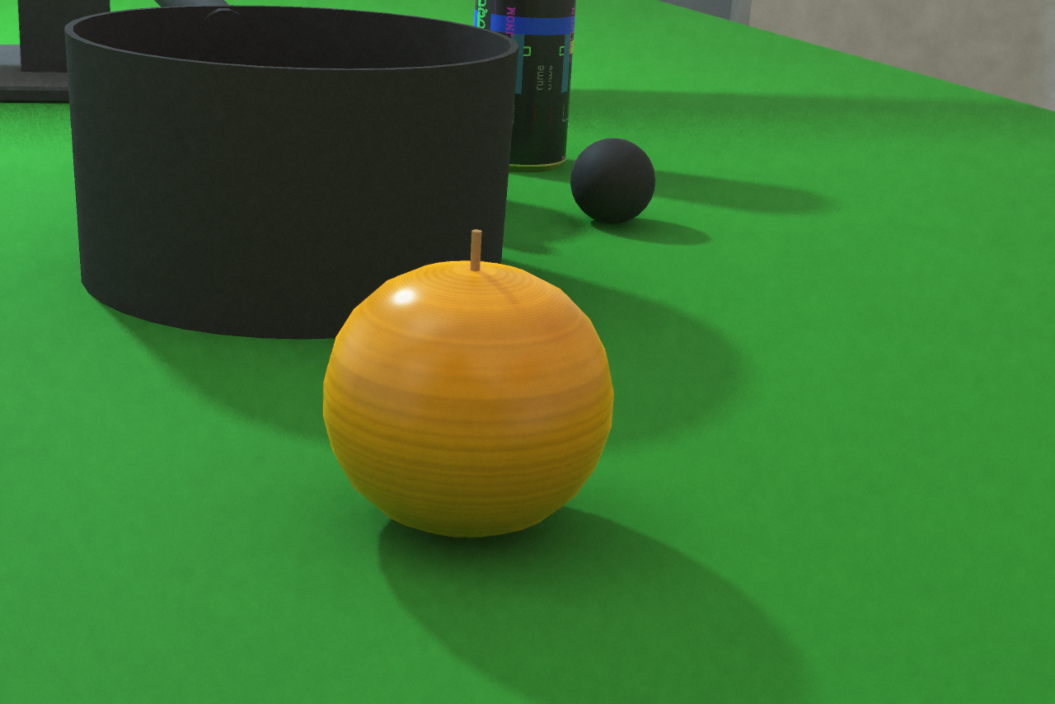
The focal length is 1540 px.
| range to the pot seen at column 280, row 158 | 20.4 inches. |
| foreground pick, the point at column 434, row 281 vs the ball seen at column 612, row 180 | The point at column 434, row 281. |
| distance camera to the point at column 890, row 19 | 121.5 inches. |
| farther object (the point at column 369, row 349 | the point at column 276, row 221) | The point at column 276, row 221. |
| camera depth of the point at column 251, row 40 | 26.1 inches. |
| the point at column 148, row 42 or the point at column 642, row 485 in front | The point at column 642, row 485. |
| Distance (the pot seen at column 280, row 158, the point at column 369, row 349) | 6.5 inches. |
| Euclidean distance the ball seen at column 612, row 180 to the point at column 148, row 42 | 8.3 inches. |
